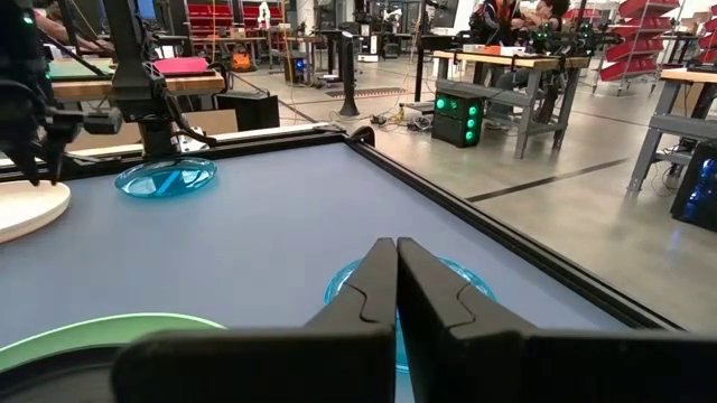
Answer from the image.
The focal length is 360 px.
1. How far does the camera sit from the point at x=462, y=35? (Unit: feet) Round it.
12 feet.
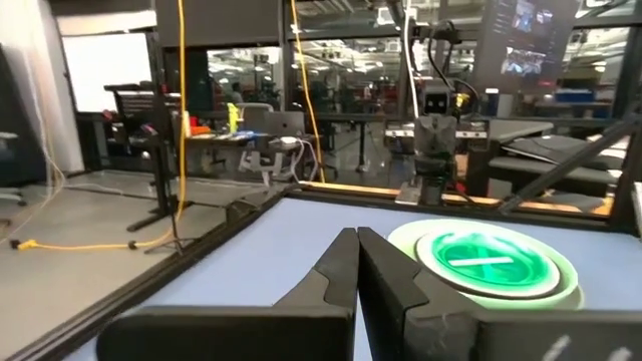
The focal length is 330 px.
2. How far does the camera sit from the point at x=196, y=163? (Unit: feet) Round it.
12 feet.
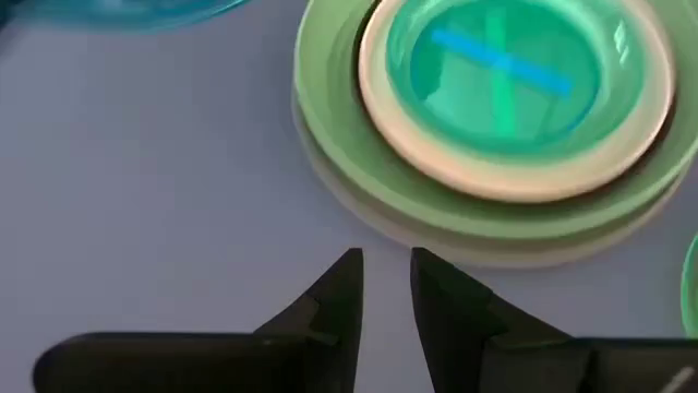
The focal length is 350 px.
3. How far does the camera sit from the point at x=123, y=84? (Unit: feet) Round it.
1 foot.
